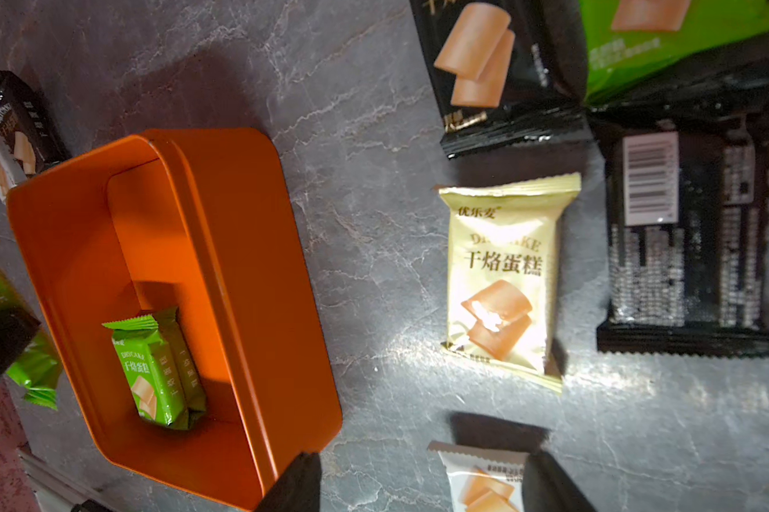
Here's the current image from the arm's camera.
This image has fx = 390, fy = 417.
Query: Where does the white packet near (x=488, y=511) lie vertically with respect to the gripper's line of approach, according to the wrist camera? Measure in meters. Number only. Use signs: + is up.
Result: -0.100
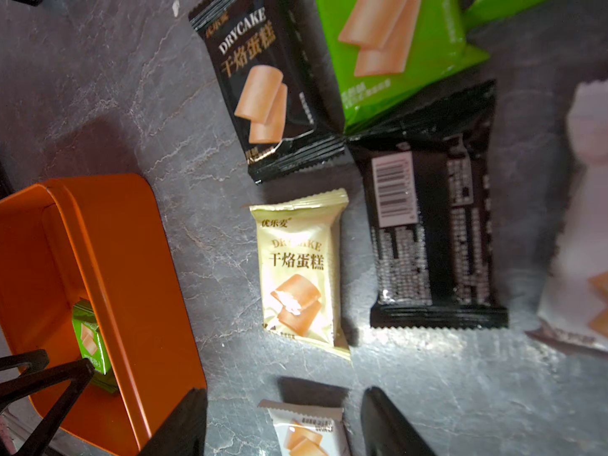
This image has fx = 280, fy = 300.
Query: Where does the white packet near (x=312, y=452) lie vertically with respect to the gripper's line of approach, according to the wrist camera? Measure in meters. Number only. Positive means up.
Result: -0.094
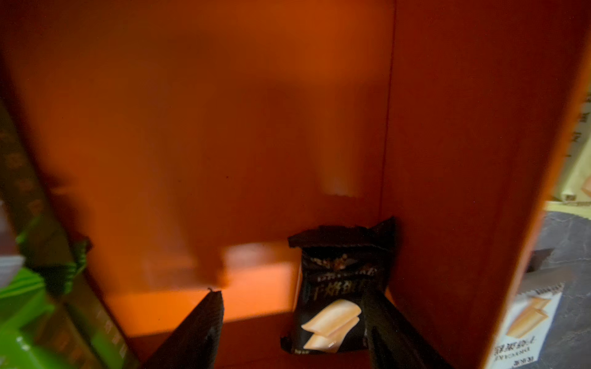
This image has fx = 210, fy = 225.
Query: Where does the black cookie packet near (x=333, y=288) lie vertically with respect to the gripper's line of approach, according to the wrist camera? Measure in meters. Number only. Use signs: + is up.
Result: 0.009
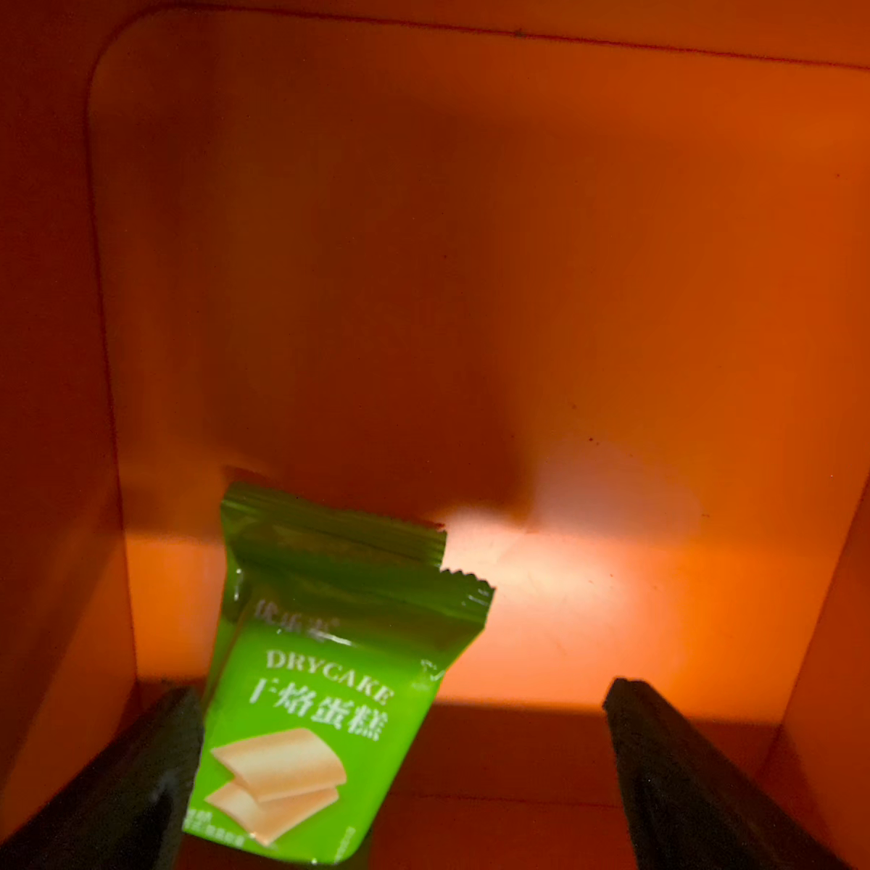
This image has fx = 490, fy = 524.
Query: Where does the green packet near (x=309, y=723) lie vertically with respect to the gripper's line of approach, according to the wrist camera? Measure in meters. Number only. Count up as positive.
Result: -0.010
